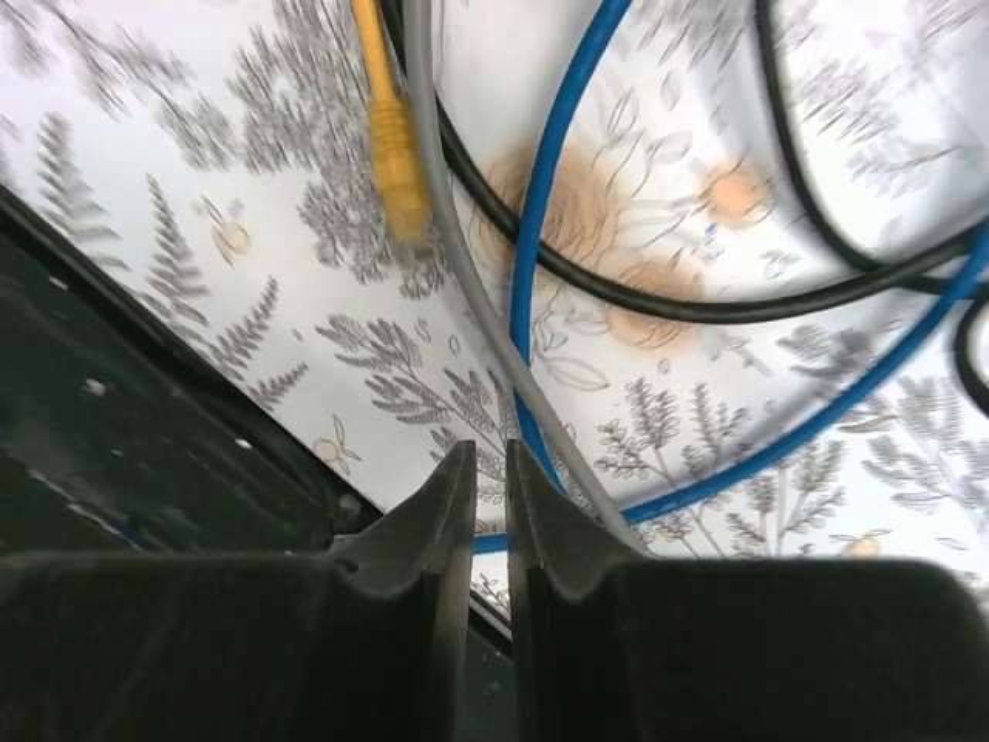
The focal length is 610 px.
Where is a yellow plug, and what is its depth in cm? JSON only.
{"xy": [399, 181], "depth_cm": 15.9}
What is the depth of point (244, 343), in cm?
19.1
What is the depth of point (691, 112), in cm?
16.2
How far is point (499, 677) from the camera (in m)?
0.240
